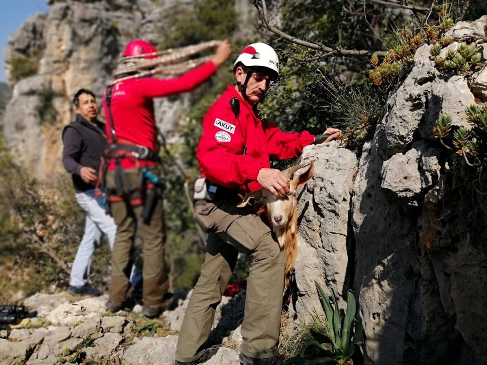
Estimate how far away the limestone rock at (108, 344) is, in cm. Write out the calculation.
Opposite edges: (96, 352), (122, 336)
Actual span ≈ 31.6 cm
Span in pixels = √((122 − 96)² + (352 − 336)²) = 31 px
Focal length ≈ 410 px
Depth = focal length × actual span ÷ span in pixels = 410 × 31.6 ÷ 31 = 417.9 cm
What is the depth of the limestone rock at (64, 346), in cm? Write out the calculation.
Opposite edges: (51, 352), (83, 339)
Actual span ≈ 34.3 cm
Span in pixels = √((83 − 51)² + (352 − 339)²) = 35 px
Depth = focal length × actual span ÷ span in pixels = 410 × 34.3 ÷ 35 = 401.8 cm
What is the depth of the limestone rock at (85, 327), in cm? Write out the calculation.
Opposite edges: (71, 329), (101, 329)
Actual span ≈ 32.5 cm
Span in pixels = 101 − 71 = 30 px
Depth = focal length × actual span ÷ span in pixels = 410 × 32.5 ÷ 30 = 444.2 cm
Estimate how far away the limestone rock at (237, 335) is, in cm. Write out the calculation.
Opposite edges: (240, 324), (240, 344)
Actual span ≈ 19.8 cm
Span in pixels = 344 − 324 = 20 px
Depth = focal length × actual span ÷ span in pixels = 410 × 19.8 ÷ 20 = 405.9 cm
